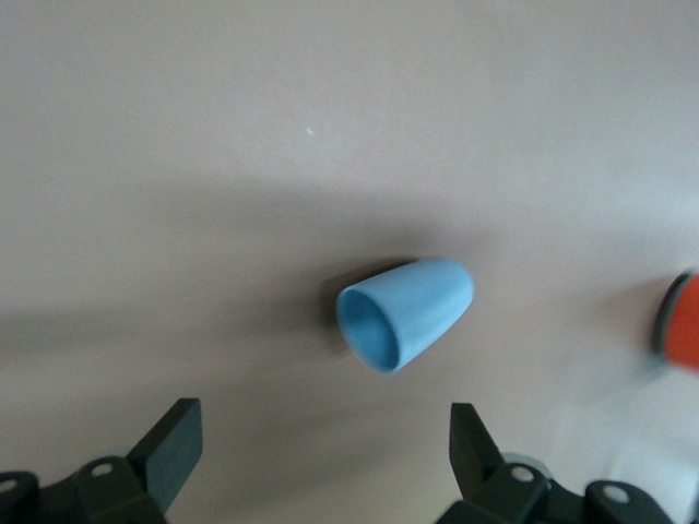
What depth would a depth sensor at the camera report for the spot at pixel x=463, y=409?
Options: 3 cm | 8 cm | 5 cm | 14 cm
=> 14 cm
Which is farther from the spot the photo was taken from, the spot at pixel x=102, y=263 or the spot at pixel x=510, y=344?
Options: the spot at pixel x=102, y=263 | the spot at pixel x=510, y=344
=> the spot at pixel x=510, y=344
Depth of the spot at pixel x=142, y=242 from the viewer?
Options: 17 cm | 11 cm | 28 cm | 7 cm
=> 28 cm
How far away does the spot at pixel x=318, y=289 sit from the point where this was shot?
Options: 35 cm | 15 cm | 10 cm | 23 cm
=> 35 cm
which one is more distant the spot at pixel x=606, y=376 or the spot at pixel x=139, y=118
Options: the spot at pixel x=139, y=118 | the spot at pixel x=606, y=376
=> the spot at pixel x=606, y=376
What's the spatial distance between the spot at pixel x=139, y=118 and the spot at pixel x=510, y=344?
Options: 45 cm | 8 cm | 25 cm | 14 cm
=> 45 cm
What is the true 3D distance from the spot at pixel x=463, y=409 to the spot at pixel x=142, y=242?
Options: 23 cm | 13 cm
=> 23 cm
